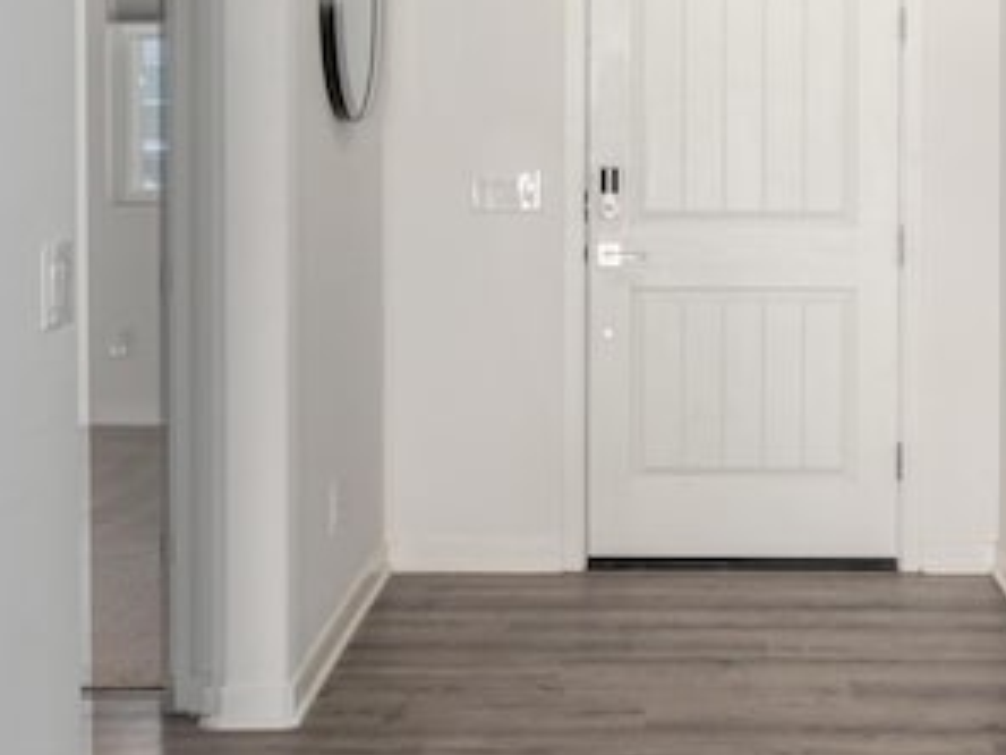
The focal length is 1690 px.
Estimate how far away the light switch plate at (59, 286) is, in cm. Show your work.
Opposite edges: (57, 239), (55, 330)
Actual size ≈ 11.4 cm
Apparent size = √((57 − 55)² + (330 − 239)²) = 91 px
Distance = focal length × actual size ÷ apparent size = 1690 × 11.4 ÷ 91 = 211.7 cm
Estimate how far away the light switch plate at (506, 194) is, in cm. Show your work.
Opposite edges: (469, 194), (543, 192)
Actual size ≈ 20.3 cm
Apparent size = √((543 − 469)² + (194 − 192)²) = 74 px
Distance = focal length × actual size ÷ apparent size = 1690 × 20.3 ÷ 74 = 463.6 cm
